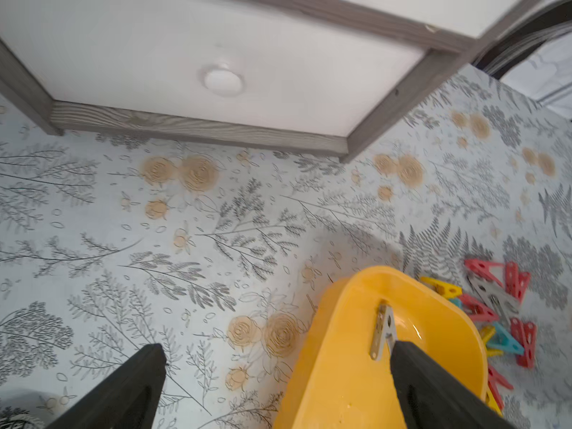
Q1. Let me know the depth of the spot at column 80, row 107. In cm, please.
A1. 21.1 cm

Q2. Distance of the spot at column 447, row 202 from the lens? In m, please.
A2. 0.347 m

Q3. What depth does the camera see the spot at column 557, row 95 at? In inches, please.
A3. 18.2 in

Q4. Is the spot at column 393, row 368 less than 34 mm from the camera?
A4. No

